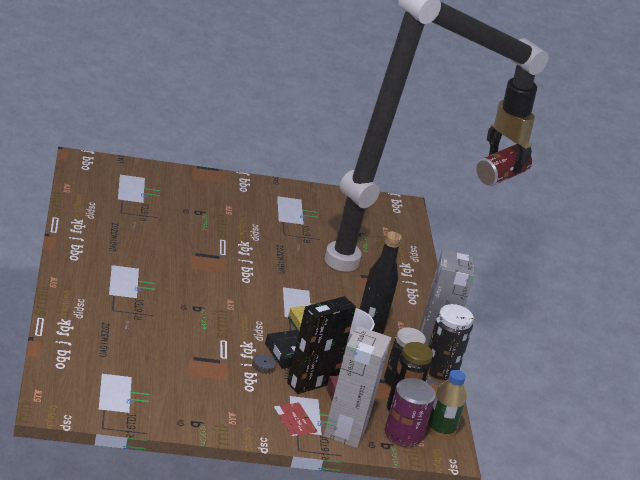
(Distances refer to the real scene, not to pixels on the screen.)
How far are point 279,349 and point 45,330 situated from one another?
0.449m

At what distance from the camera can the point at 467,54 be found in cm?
655.6

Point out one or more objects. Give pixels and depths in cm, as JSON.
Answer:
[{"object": "box", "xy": [282, 346], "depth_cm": 315.0}]

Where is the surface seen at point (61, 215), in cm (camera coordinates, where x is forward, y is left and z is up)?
(342.4, 54.6, 5.2)

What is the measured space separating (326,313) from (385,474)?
0.314 metres

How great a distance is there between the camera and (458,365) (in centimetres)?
319.5

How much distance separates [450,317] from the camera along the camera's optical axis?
3.143 metres

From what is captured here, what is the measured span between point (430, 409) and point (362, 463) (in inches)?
6.33

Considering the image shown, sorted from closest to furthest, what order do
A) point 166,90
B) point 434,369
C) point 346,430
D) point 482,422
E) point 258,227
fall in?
point 346,430 → point 434,369 → point 258,227 → point 482,422 → point 166,90

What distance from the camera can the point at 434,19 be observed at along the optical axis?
10.523 ft

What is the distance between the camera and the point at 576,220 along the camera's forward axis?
18.419 feet

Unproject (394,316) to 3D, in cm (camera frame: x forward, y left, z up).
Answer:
(335.5, -15.4, -15.8)

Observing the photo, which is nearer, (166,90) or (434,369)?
(434,369)

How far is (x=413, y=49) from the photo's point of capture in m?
3.210

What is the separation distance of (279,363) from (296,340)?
64 millimetres

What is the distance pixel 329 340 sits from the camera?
3041mm

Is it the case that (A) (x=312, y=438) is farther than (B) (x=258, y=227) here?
No

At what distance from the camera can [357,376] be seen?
290.0cm
